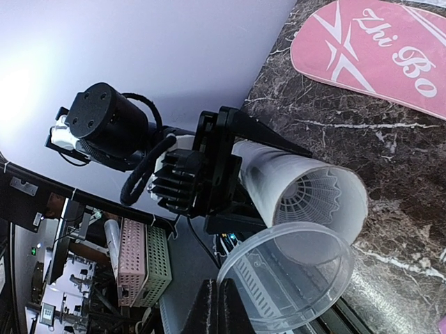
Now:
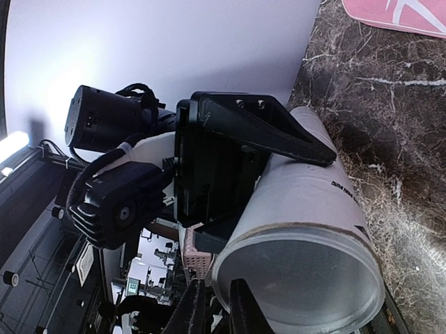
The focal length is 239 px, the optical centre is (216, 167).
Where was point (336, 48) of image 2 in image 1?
[279, 94]
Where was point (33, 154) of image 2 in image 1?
out of view
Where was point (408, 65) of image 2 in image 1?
[339, 112]
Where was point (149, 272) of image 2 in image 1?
[64, 298]
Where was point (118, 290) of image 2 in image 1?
[33, 316]
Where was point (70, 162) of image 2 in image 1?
[9, 166]
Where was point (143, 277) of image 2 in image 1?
[58, 304]
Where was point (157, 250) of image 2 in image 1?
[72, 275]
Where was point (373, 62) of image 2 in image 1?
[310, 109]
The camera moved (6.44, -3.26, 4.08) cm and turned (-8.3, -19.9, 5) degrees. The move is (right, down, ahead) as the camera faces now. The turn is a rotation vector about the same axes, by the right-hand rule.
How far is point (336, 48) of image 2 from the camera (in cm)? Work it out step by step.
Match in image 1: (279, 94)
Lens distortion: too large to triangulate
Estimated depth ≈ 37.9 cm
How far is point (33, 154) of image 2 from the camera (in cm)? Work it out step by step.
Match in image 1: out of view, so can't triangulate
Estimated depth ≈ 61.1 cm
